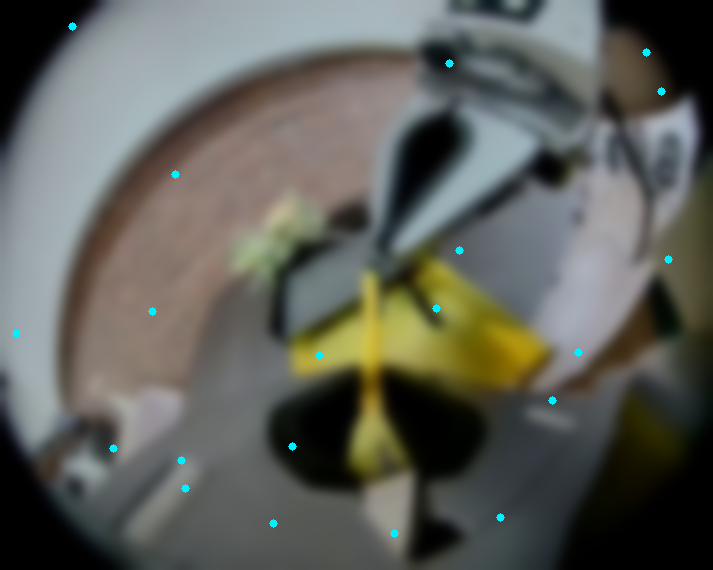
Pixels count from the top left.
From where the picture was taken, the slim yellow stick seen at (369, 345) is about 0.113 m away.
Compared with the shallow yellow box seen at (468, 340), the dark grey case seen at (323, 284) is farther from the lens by 0.071 m.
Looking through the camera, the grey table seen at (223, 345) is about 0.331 m away.
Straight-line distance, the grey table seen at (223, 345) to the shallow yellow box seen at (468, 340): 0.491 m.
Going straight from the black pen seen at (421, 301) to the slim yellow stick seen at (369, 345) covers 0.109 m.
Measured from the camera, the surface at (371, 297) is 0.112 m away.
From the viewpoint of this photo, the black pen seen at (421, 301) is 0.196 m away.
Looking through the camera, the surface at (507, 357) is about 0.119 m away.
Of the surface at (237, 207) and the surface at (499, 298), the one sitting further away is the surface at (237, 207).
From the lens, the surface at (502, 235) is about 0.226 m away.
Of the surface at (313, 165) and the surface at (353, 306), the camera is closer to the surface at (353, 306).
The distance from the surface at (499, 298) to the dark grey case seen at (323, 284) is 0.223 m.
